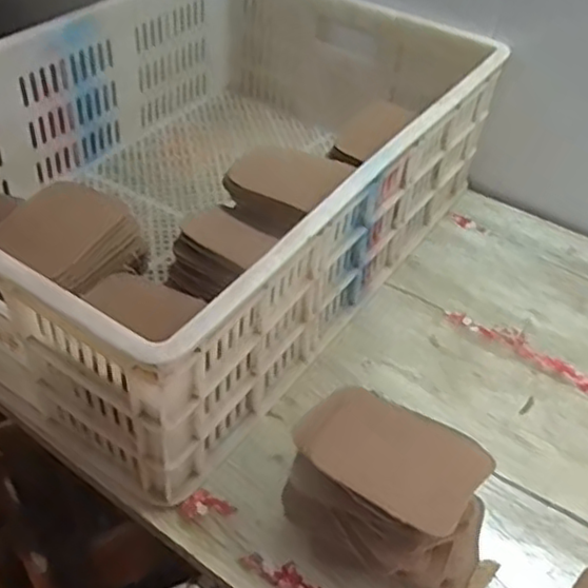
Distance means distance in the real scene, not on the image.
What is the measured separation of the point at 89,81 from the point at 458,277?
0.502 m

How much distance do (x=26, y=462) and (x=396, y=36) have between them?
77.8 cm

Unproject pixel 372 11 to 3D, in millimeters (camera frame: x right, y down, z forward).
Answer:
(97, -350, 896)

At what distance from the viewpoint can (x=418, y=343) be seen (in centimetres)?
72.7

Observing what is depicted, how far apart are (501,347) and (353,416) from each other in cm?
27.1

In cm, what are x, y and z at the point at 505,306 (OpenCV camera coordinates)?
(23.3, 1.4, 78.7)

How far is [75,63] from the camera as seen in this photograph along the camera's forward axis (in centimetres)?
83.6

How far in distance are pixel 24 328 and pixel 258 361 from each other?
187 millimetres

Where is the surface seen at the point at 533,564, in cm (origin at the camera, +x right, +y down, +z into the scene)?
(18.7, 21.1, 54.6)

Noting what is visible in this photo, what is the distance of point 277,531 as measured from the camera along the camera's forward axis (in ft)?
1.810

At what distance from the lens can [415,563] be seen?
49.3cm

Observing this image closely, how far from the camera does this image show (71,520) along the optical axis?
0.932 meters

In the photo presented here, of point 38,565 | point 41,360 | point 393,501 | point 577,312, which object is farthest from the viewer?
point 38,565

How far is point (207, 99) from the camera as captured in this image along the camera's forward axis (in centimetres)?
107.8

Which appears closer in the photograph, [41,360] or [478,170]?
[41,360]

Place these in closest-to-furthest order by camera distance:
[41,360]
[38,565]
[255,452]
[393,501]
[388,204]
[393,501] < [41,360] < [255,452] < [388,204] < [38,565]

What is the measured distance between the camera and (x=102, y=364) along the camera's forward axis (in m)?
0.492

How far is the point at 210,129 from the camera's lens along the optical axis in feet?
3.357

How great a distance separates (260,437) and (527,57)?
56.7 cm

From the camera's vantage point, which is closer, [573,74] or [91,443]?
[91,443]

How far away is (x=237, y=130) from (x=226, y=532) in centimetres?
61.6

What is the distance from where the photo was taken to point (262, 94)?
1.072 m

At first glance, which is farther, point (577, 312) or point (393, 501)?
point (577, 312)
